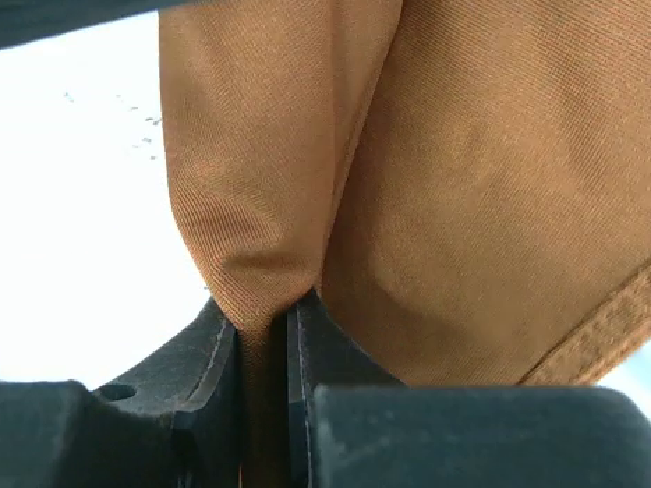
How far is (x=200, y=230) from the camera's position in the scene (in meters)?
0.106

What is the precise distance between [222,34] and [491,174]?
0.062m

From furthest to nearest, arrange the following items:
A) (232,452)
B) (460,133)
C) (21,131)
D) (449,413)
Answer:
(21,131) > (460,133) > (232,452) > (449,413)

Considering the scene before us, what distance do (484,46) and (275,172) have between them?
0.166 feet

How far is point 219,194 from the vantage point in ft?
0.344

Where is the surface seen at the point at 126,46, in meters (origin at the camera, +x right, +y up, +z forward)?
(-0.064, 0.063, 0.168)

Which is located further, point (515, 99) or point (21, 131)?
point (21, 131)

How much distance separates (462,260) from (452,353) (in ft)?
0.076

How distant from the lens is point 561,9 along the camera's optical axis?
4.06 inches

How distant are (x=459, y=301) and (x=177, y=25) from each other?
8.5cm

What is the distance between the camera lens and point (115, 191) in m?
0.191

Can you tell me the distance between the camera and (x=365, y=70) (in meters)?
0.120

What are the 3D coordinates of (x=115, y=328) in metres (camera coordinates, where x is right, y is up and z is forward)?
(-0.084, -0.034, 0.215)

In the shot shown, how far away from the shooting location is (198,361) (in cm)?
8.7

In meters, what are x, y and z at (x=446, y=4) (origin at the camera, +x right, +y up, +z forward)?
(0.025, 0.050, 0.114)

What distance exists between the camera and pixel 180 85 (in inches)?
4.19

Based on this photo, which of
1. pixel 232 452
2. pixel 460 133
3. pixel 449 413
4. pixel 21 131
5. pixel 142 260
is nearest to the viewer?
pixel 449 413

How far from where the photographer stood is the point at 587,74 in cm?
10.4

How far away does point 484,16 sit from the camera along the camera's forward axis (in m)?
0.110

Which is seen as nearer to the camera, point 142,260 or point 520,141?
point 520,141

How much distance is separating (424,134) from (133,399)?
0.275ft

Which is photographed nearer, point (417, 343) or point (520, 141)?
point (520, 141)

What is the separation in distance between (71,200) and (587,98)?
181mm
